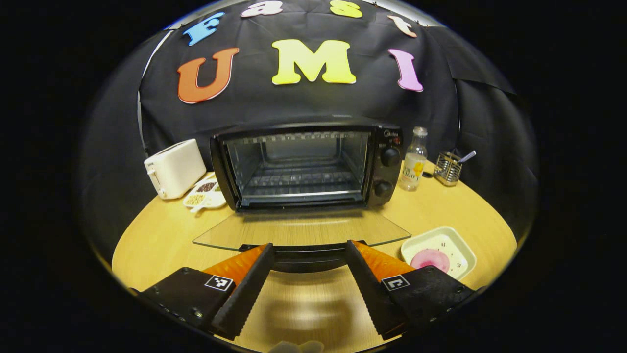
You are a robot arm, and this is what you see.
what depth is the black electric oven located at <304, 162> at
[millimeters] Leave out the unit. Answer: 432
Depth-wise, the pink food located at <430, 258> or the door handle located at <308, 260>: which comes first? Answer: door handle
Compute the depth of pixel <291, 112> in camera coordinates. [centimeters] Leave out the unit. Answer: 53
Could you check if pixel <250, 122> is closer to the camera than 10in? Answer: no
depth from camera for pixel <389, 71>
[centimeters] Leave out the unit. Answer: 47
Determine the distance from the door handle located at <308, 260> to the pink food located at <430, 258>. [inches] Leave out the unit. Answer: 8
